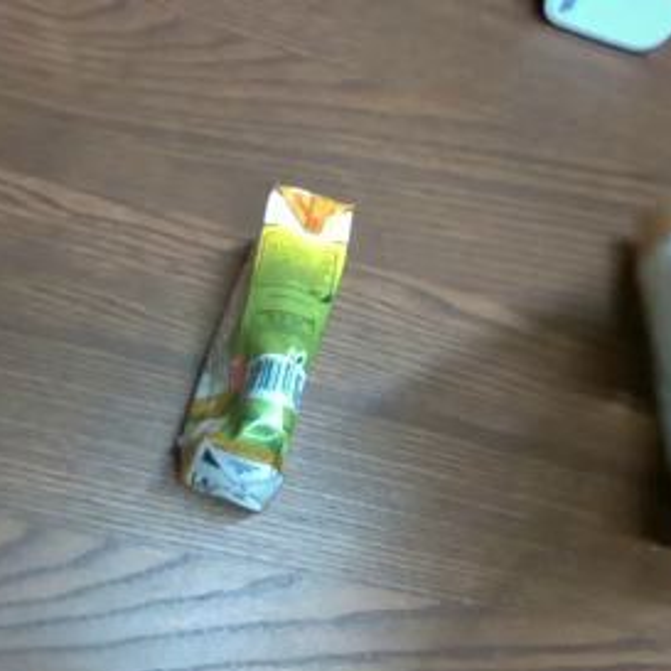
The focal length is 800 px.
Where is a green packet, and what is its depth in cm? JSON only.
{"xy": [239, 426], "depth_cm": 31.2}
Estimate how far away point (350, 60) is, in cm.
45.0
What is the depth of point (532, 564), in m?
0.386
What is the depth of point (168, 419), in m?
0.358
